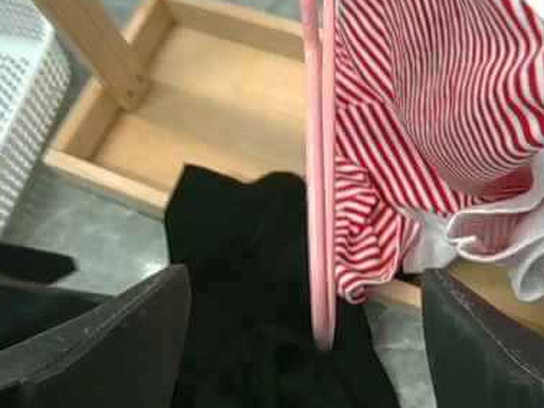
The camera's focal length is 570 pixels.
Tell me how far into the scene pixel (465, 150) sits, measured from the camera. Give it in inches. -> 10.2
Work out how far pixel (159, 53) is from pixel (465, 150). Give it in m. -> 0.485
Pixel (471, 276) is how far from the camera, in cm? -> 50.8
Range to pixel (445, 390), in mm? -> 116
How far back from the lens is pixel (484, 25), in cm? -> 23.7
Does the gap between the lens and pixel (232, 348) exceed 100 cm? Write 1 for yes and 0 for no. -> 0
